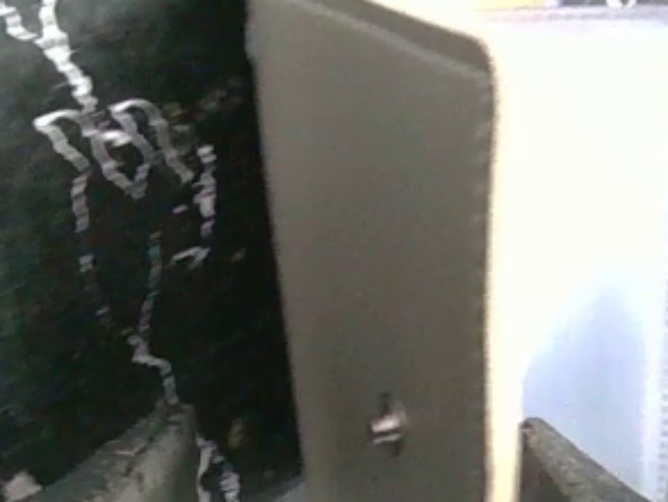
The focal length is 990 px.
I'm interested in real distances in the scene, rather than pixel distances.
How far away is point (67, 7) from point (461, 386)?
0.076 m

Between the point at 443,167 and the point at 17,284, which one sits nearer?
the point at 443,167

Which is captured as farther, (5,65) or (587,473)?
(5,65)

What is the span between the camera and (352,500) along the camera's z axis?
0.165 m

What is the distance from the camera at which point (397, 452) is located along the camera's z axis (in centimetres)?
14.4

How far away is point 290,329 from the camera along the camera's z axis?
0.178m

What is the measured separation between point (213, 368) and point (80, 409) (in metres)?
0.028

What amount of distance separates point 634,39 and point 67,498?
0.086 meters

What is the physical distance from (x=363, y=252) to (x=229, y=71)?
0.045 meters

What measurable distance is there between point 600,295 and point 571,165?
0.062 feet

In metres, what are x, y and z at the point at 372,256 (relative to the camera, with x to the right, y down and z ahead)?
(0.006, 0.001, 0.140)

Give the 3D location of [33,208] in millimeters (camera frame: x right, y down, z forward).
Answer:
(-43, -6, 142)

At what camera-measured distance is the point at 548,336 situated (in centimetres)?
12.9

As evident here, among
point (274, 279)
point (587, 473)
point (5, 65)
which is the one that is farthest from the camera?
point (274, 279)

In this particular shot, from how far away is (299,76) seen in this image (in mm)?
150

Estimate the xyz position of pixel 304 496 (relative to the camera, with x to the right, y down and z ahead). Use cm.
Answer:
(-0.6, 5.1, 20.1)

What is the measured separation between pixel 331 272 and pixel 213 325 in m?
0.031

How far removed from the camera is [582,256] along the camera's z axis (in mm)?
128

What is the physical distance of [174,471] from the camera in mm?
136

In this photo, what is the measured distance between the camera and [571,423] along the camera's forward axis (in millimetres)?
134

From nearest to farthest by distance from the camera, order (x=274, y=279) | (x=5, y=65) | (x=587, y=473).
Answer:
(x=587, y=473) → (x=5, y=65) → (x=274, y=279)

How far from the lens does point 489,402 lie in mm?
118
